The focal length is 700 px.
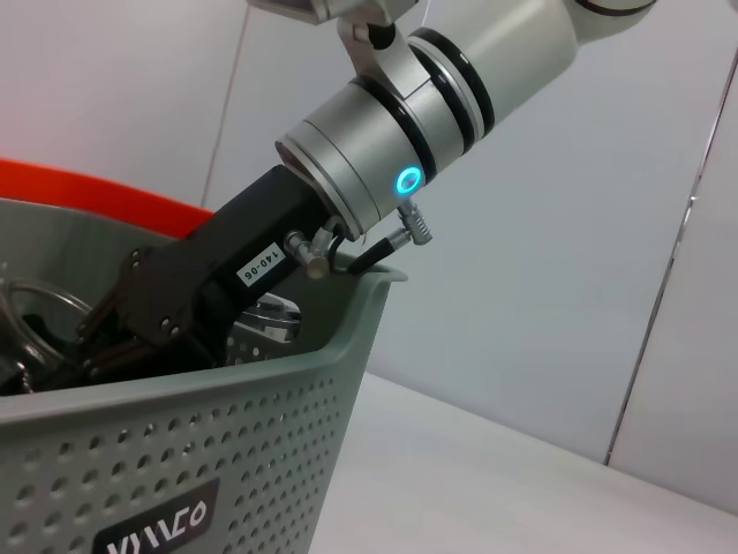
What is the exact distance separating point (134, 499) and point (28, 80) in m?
0.343

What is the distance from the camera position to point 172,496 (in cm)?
23.3

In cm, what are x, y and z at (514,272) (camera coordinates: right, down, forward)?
(19.8, -1.1, 90.8)

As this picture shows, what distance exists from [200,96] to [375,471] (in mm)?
362

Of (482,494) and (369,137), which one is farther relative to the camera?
(482,494)

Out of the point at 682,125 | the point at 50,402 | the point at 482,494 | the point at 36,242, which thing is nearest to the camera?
the point at 50,402

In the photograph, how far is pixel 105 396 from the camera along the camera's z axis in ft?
0.611

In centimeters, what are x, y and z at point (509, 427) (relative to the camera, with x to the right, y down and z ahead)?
(18.9, 18.8, 90.5)

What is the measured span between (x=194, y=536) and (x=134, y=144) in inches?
14.93

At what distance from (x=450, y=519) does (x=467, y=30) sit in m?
0.394

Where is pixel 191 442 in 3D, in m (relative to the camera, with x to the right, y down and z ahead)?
(-0.056, 0.054, 0.235)

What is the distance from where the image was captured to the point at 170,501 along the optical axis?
233mm

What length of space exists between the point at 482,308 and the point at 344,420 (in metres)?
0.591

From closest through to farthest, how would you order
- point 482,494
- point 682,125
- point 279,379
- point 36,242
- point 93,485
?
point 93,485, point 279,379, point 36,242, point 482,494, point 682,125

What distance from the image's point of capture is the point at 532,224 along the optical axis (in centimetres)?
90.0

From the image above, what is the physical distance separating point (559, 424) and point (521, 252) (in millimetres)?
221

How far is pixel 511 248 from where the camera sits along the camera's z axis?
911 millimetres

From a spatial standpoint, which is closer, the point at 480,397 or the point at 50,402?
the point at 50,402

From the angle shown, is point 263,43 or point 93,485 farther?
point 263,43

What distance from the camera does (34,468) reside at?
0.180m

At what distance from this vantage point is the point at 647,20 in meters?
0.845

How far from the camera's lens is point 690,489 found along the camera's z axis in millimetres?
815

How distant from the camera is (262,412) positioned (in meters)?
0.271
